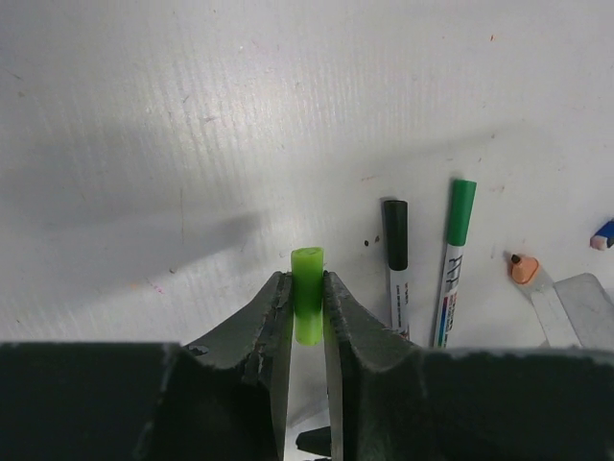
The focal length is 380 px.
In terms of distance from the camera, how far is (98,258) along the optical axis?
145 millimetres

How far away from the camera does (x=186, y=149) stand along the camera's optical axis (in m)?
0.148

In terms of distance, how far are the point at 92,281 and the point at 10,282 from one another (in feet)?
0.085

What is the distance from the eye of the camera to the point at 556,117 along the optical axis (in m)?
0.257

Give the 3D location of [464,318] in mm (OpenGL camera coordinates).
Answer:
(117, -62, -278)

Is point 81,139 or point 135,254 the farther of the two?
point 135,254

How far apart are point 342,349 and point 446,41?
0.181 metres

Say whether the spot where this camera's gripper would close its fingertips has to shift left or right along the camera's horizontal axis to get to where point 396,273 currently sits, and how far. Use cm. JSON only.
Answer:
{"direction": "right", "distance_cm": 5.1}

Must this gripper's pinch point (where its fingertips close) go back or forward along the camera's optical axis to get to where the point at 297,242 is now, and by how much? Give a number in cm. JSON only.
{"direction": "forward", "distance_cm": 3.7}

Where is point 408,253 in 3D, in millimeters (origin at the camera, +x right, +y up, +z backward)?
(61, -11, -226)

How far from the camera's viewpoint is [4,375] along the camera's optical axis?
32mm

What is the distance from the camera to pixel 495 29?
0.206m

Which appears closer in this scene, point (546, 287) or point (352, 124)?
point (546, 287)

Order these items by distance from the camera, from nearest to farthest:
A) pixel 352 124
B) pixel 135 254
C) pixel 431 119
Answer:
pixel 135 254 < pixel 352 124 < pixel 431 119

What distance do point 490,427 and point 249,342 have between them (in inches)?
2.24

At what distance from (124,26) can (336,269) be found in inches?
5.57

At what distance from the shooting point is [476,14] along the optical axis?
19.7 cm

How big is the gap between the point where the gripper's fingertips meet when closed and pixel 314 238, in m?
0.044

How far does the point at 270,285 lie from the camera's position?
0.124 metres

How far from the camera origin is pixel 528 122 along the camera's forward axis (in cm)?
24.4

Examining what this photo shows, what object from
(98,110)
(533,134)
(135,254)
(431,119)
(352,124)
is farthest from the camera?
(533,134)

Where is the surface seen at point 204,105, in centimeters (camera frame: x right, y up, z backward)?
(-4.0, 5.0, -14.6)

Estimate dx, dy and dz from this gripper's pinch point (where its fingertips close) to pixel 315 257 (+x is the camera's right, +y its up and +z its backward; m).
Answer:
(0.003, 0.009, 0.011)

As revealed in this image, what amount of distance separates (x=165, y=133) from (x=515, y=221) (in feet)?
0.801

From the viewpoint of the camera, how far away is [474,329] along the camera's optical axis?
0.289 m

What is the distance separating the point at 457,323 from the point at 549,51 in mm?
189
